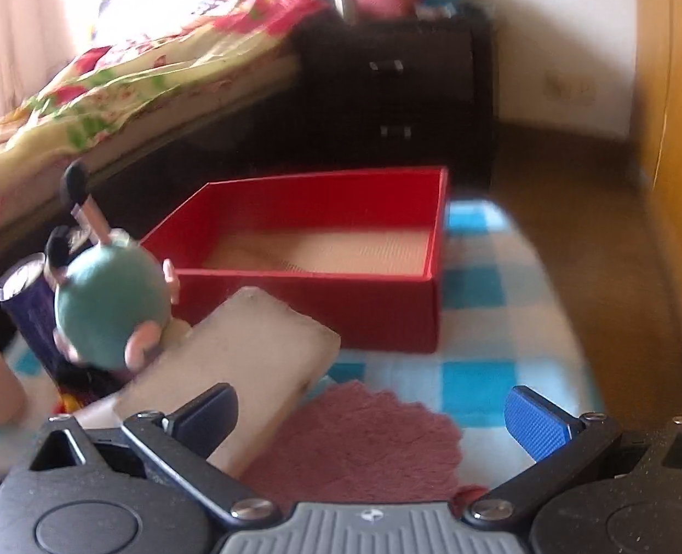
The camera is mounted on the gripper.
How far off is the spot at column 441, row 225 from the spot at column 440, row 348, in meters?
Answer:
0.097
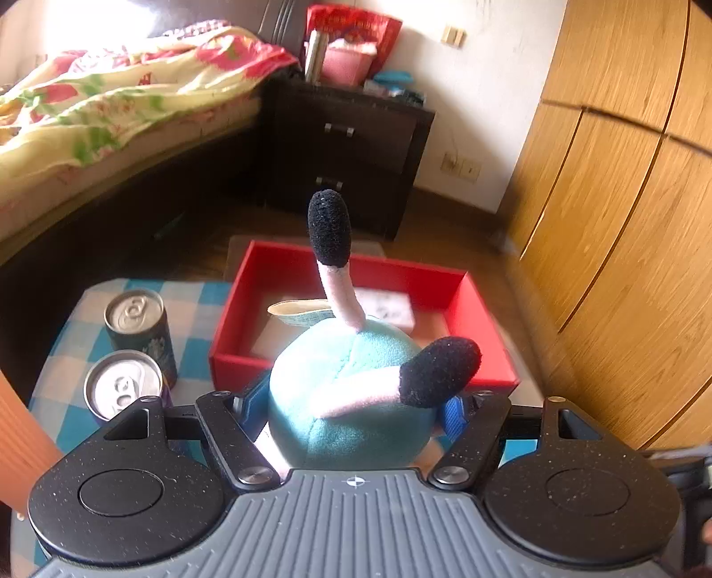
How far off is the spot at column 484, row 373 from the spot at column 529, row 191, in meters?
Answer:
1.021
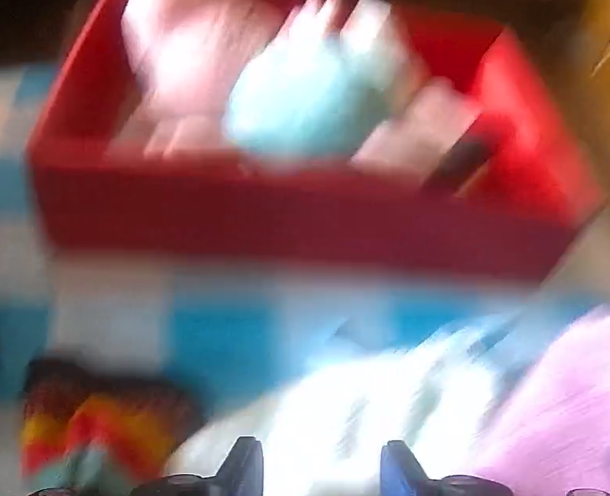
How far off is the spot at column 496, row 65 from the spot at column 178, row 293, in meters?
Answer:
0.276
